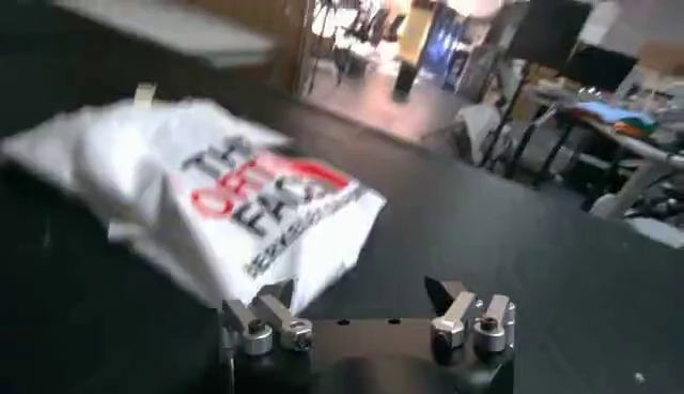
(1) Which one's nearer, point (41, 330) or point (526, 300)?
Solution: point (41, 330)
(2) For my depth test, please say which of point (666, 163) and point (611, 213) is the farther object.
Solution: point (611, 213)
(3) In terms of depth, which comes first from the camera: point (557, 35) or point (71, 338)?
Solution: point (71, 338)
